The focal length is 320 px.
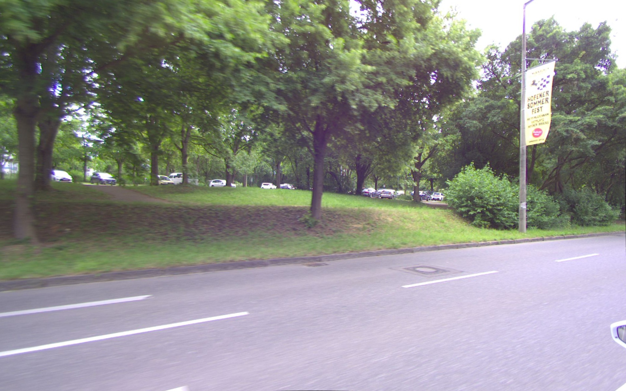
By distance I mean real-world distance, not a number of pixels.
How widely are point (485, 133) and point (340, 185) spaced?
1423cm

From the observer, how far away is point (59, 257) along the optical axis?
6.80 meters

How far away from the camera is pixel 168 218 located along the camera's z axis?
426 inches

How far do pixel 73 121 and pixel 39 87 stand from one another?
4.60ft

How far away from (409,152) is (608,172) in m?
27.2

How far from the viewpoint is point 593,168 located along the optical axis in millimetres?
28479

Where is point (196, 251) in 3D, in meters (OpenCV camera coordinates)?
(-2.86, 1.23, 7.73)

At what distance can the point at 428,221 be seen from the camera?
15.7 m

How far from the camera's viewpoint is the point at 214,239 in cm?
935

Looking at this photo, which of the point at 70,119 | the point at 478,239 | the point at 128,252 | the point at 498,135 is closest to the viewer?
the point at 128,252

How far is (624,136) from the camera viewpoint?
1942 centimetres

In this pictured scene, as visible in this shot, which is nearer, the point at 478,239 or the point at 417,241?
the point at 417,241

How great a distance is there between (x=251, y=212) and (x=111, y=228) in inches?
191

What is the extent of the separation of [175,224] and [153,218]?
788 mm

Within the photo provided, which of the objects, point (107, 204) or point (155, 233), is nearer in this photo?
point (155, 233)

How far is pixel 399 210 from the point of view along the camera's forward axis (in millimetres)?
16678

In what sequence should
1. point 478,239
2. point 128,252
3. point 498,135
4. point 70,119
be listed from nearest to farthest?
point 128,252, point 70,119, point 478,239, point 498,135

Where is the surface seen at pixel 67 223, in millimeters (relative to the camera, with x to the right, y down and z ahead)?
(-7186, 704, 9302)

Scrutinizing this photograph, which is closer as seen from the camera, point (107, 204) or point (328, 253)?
point (328, 253)

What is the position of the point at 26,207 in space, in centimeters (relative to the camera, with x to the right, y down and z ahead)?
(-696, 21, 774)

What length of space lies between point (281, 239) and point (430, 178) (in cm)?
7152

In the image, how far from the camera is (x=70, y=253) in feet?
23.4

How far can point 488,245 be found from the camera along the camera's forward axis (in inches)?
462
